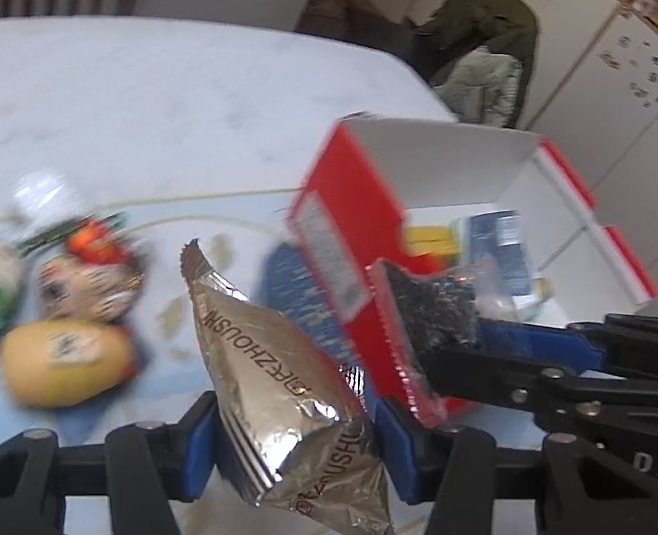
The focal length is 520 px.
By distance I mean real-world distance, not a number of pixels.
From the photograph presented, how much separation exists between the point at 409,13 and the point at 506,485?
9.599 ft

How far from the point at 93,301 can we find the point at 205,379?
0.284 feet

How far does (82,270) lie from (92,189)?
0.399ft

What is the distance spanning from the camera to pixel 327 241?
0.383 meters

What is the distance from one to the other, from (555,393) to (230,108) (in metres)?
0.437

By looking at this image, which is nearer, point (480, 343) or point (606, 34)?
point (480, 343)

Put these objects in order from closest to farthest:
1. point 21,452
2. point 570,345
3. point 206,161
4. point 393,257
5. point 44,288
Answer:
point 21,452, point 570,345, point 44,288, point 393,257, point 206,161

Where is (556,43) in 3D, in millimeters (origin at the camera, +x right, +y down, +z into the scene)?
(996, -979, 1929)

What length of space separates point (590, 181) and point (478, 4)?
89.3cm

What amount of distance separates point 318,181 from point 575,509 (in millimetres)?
333

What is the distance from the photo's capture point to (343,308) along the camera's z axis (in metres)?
0.379

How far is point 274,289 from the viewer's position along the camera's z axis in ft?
1.245

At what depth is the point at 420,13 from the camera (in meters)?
2.508

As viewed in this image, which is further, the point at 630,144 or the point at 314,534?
the point at 630,144

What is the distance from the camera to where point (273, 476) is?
4.32 inches

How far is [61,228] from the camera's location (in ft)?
1.041

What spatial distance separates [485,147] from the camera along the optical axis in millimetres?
473

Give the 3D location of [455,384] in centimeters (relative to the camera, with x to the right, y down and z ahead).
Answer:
(4.5, 4.0, 17.2)

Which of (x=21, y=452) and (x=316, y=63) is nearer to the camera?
(x=21, y=452)

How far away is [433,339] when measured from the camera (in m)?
0.187

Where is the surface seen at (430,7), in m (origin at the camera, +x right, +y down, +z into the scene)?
(0.550, -1.386, 2.453)

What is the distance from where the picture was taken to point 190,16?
124.4 centimetres

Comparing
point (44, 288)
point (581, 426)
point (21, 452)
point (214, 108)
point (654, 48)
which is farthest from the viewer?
point (654, 48)
